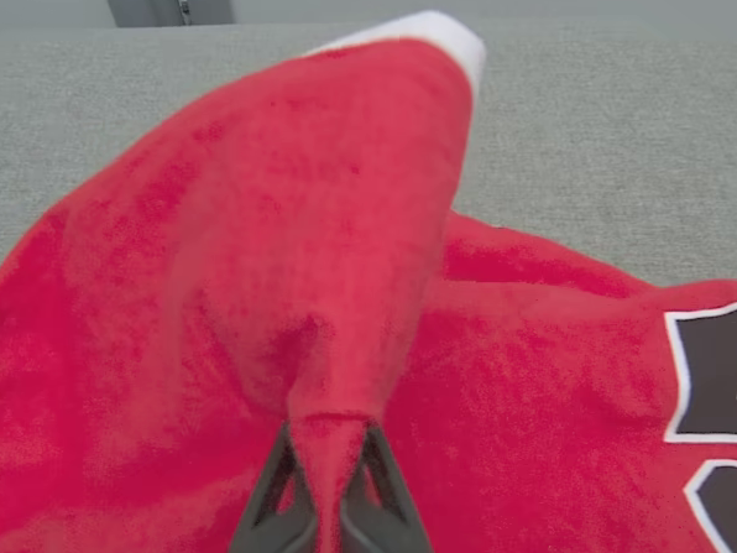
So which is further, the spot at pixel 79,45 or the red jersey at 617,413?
The spot at pixel 79,45.
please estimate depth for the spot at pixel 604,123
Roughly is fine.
28cm.
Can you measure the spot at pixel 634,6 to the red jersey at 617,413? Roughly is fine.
53cm.
